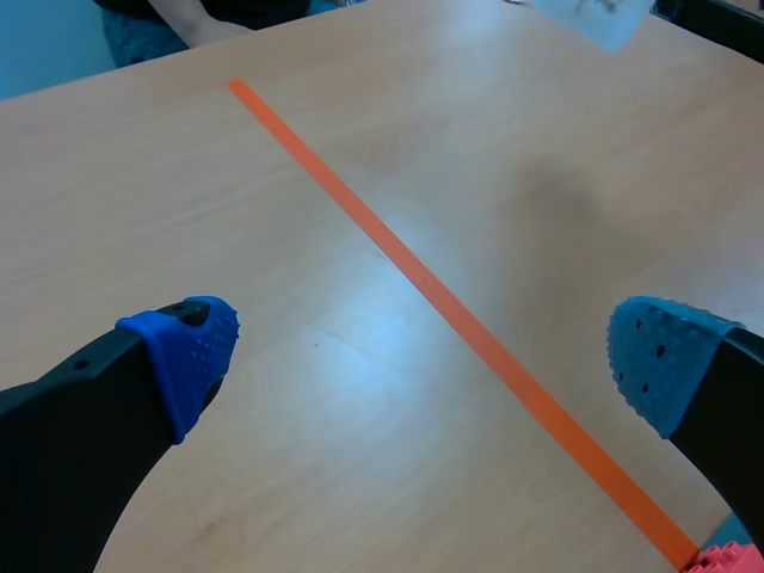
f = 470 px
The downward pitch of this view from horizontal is 53 degrees.
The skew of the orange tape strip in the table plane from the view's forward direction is 38 degrees.
